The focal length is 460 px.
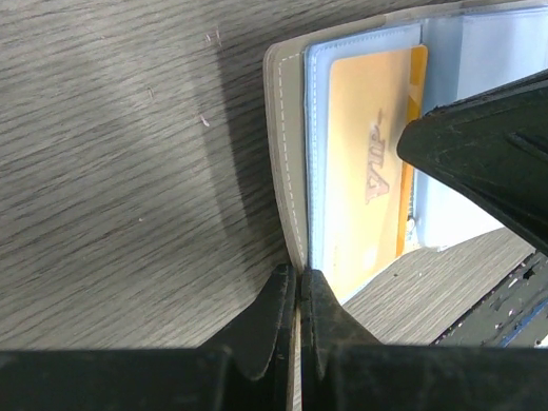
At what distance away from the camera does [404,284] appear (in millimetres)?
220

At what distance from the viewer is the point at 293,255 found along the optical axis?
0.149 meters

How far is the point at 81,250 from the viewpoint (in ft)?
0.407

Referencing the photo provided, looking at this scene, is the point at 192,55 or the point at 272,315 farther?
the point at 192,55

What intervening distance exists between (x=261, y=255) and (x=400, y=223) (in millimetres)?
60

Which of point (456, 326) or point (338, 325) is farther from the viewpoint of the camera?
point (456, 326)

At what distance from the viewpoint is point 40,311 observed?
123 millimetres

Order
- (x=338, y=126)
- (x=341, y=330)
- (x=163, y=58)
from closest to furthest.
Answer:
(x=341, y=330) → (x=163, y=58) → (x=338, y=126)

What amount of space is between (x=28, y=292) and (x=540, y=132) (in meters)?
0.145

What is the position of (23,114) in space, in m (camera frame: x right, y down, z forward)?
(-0.056, -0.021, 0.107)

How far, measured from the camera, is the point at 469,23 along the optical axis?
0.511ft

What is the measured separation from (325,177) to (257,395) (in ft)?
0.340

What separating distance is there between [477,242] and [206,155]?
7.07 inches

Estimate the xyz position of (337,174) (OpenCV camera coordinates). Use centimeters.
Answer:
(2.1, -1.0, 14.6)

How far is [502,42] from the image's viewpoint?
16.7 centimetres

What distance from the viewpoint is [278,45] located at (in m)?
0.126

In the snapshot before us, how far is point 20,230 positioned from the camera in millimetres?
114

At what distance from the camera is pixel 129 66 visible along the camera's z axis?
116 mm

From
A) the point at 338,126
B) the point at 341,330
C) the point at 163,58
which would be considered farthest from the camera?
the point at 338,126

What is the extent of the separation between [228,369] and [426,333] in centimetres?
23.8

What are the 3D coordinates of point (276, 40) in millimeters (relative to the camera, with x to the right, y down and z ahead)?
(1, -49, 136)

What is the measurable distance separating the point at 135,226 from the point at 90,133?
1.12 inches

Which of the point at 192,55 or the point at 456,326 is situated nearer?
the point at 192,55
